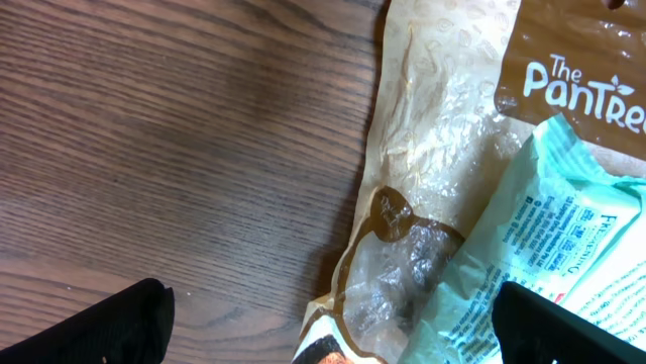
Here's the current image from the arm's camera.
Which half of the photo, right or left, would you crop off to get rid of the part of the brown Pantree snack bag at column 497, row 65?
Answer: right
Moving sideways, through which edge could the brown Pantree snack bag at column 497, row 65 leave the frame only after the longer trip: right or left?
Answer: left
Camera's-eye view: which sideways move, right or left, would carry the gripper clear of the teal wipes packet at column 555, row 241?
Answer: left
